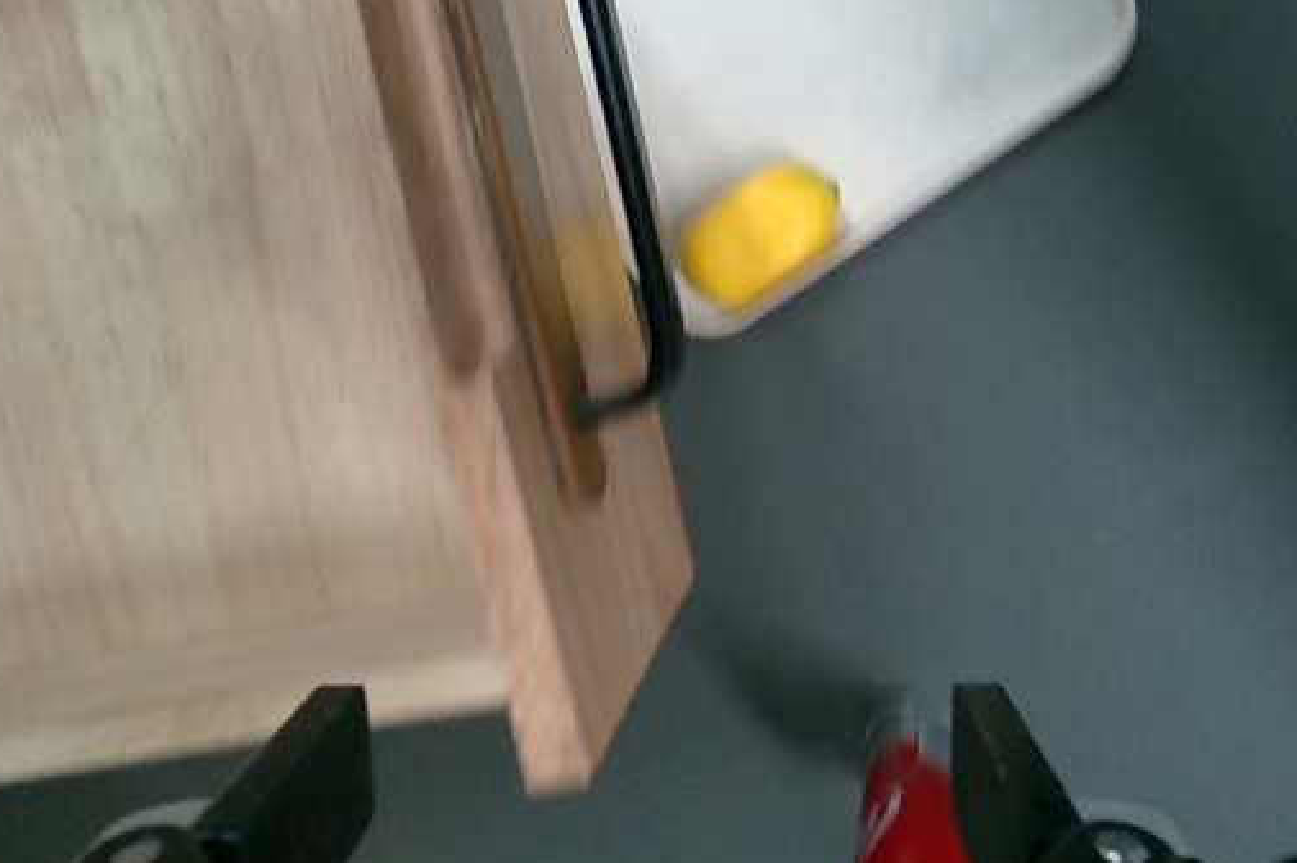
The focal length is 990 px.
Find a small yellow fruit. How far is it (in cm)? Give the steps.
Position in the image: (771, 222)
Edges: (692, 281), (831, 179)
Span in pixels = sqrt((831 - 692)**2 + (281 - 179)**2) = 172 px
Physical span ~ 8.0 cm
Depth = focal length * physical span / span in pixels = 990 * 8.0 / 172 = 46.0 cm
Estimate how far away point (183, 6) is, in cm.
31.1
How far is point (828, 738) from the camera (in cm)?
53.1
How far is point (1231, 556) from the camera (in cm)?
48.2
